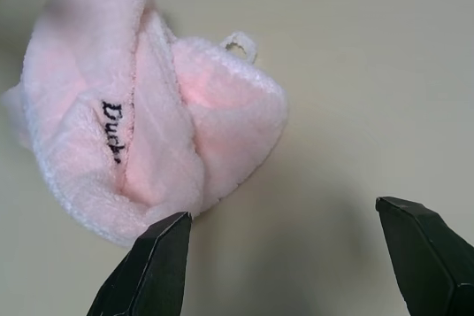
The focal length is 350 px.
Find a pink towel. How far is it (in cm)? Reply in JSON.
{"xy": [143, 122], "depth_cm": 16.9}
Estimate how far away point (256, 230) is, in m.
0.183
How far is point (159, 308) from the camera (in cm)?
9.2
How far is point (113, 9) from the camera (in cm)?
16.4
